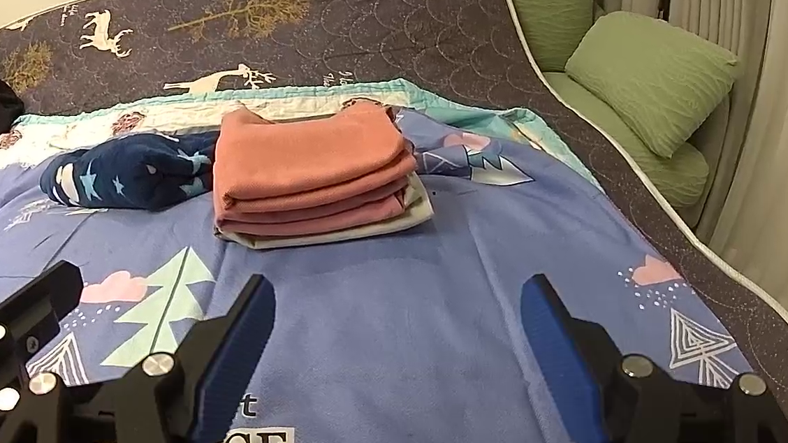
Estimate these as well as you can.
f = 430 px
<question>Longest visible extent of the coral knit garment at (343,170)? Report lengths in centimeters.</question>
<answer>20</answer>
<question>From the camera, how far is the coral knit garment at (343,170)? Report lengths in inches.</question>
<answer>16</answer>
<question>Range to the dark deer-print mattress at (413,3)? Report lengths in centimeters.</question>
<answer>116</answer>
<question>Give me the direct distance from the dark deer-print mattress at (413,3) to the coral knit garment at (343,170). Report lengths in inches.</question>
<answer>35</answer>
